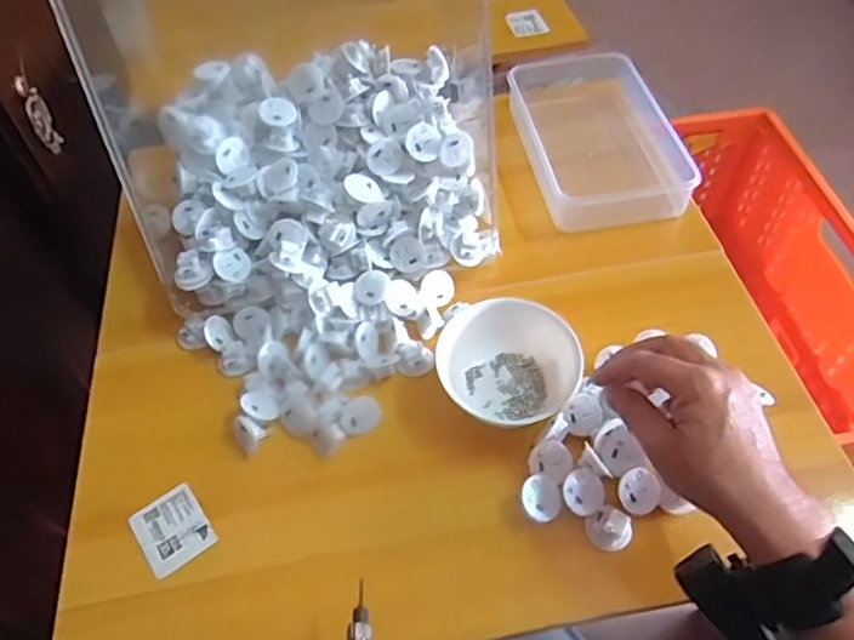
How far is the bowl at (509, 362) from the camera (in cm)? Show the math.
Edges: (435, 362), (584, 362)
Real span ≈ 12.8 cm
Span in pixels = 584 - 435 = 149 px
Focal length ≈ 670 px
Distance = focal length · real span / span in pixels = 670 · 12.8 / 149 = 57.6 cm
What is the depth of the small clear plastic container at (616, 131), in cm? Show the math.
Edges: (571, 55), (636, 223)
Real span ≈ 20.0 cm
Span in pixels = √((636 - 571)² + (223 - 55)²) = 180 px
Distance = focal length · real span / span in pixels = 670 · 20.0 / 180 = 74.4 cm
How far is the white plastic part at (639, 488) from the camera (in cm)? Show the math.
Edges: (639, 466), (639, 516)
Real span ≈ 3.8 cm
Span in pixels = 516 - 466 = 50 px
Distance = focal length · real span / span in pixels = 670 · 3.8 / 50 = 50.9 cm
